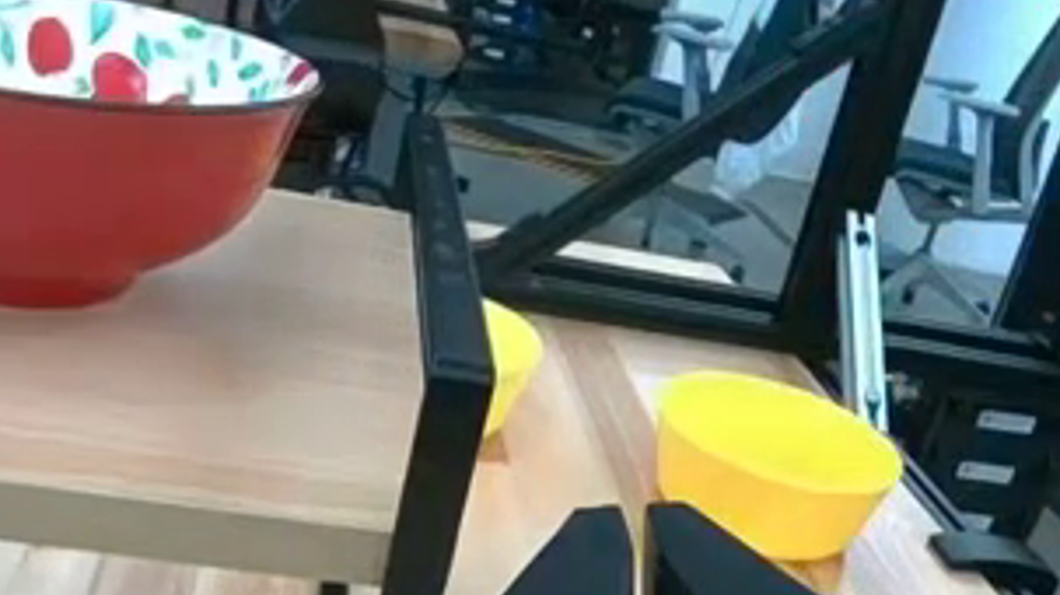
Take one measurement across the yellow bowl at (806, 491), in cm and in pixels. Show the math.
Real size ≈ 11.0 cm
Edges: (662, 399), (865, 518)
Apparent size = √((865 − 662)² + (518 − 399)²) = 235 px
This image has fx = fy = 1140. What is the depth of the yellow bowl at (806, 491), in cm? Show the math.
Distance = focal length × real size ÷ apparent size = 1140 × 11.0 ÷ 235 = 53.4 cm
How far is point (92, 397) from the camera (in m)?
0.22
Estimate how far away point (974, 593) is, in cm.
53.4
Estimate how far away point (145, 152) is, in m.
0.21
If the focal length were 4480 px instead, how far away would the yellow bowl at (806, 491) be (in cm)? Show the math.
Distance = focal length × real size ÷ apparent size = 4480 × 11.0 ÷ 235 = 209.7 cm
